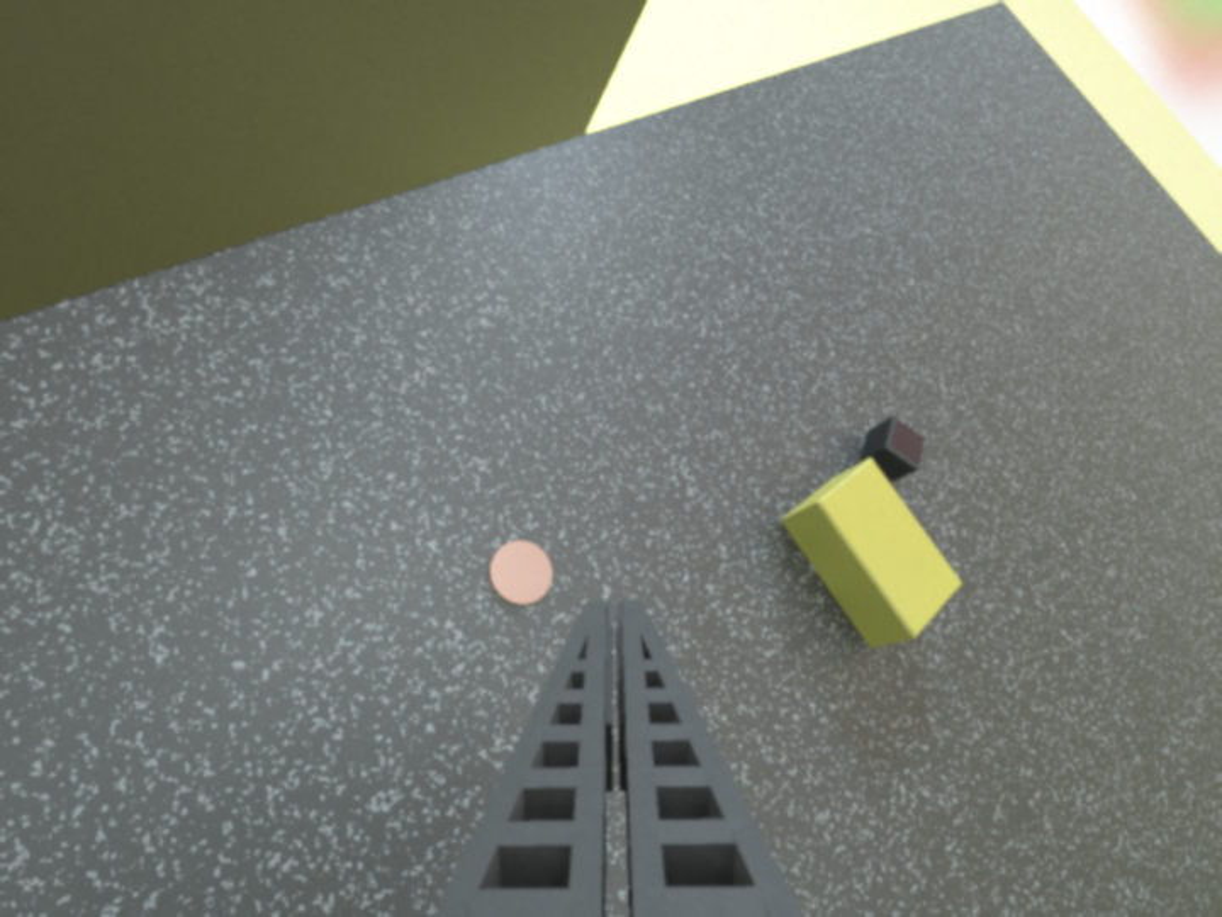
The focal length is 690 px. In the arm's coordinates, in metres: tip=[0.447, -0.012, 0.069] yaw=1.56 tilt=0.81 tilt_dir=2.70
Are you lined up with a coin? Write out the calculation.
Coin: at (520, 573)
Spot straight below the gripper: (494, 679)
Error right in the picture ≈ 0.008 m
Error up in the picture ≈ 0.037 m
Picture right, in the arm's axes = (cos(yaw), sin(yaw)) = (cos(1.56), sin(1.56)) = (0.011, 1.000)
Picture up, in the arm's axes = (-sin(yaw), cos(yaw)) = (-1.000, 0.011)
Move = error right × picture right + error up × picture up = 0.008 × (0.011, 1.000) + 0.037 × (-1.000, 0.011) = (-0.037, 0.008) m
New position = tip + move = (0.447, -0.012) + (-0.037, 0.008) = (0.410, -0.004) m
Length of the move = √((-0.037)² + 0.008²) = 0.038 m
Lined up (within 0.02 m)? 0.038 ≥ 0.02, so no
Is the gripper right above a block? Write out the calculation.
Block: at (873, 556)
Spot straight below the gripper: (494, 679)
Error right in the picture ≈ 0.149 m
Error up in the picture ≈ 0.052 m
Picture right, in the arm's axes = (cos(yaw), sin(yaw)) = (cos(1.56), sin(1.56)) = (0.011, 1.000)
Picture up, in the arm's axes = (-sin(yaw), cos(yaw)) = (-1.000, 0.011)
Move = error right × picture right + error up × picture up = 0.149 × (0.011, 1.000) + 0.052 × (-1.000, 0.011) = (-0.050, 0.150) m
New position = tip + move = (0.447, -0.012) + (-0.050, 0.150) = (0.397, 0.138) m
Length of the move = √((-0.050)² + 0.150²) = 0.158 m
Lined up (within 0.02 m)? 0.158 ≥ 0.02, so no
